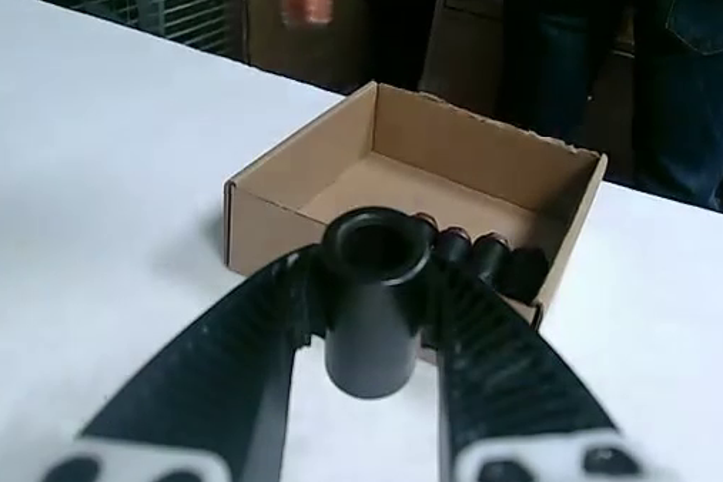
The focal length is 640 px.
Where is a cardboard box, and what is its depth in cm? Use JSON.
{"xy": [395, 149], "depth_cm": 42.8}
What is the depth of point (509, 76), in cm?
99.7
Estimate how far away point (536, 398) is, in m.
0.090
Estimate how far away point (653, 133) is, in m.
0.914
